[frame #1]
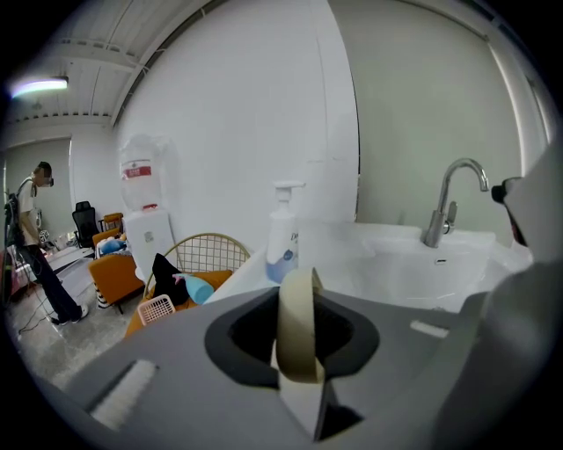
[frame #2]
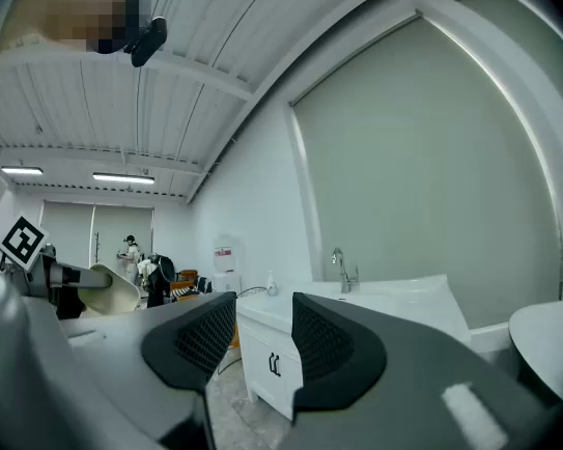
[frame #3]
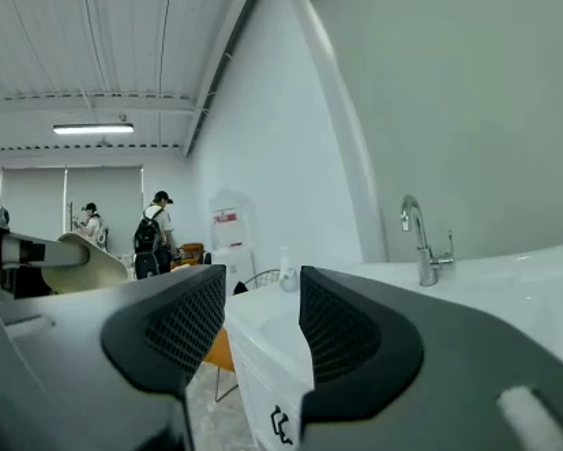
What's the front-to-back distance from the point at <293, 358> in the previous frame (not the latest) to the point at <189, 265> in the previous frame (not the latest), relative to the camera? around 312.7 centimetres
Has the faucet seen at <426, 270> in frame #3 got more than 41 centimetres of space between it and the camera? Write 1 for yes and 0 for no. 1
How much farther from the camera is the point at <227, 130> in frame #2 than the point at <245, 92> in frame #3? 41.5 centimetres
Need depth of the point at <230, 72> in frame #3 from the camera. around 161.8 centimetres
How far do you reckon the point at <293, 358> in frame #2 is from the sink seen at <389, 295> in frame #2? around 49.4 centimetres
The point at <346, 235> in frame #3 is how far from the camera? around 83.9 centimetres
